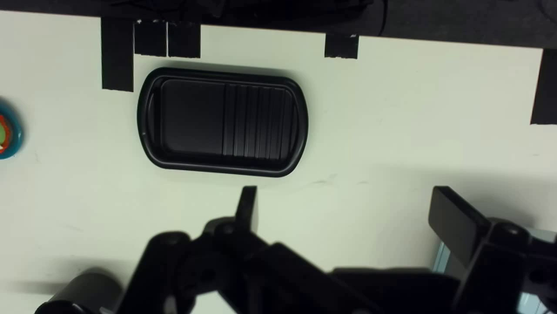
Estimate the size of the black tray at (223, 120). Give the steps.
Physical size: about 25.5 cm
Opposite edges: (137, 115), (307, 129)
Size in the image = sqrt((307 - 137)^2 + (129 - 115)^2) = 171 px
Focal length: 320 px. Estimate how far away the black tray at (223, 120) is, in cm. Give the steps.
Depth = focal length * physical size / size in the image = 320 * 25.5 / 171 = 47.7 cm
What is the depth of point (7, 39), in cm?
48.9
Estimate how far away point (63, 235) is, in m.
0.56
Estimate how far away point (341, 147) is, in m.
0.51
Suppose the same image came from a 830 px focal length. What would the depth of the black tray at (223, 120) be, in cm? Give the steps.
Depth = focal length * physical size / size in the image = 830 * 25.5 / 171 = 123.8 cm
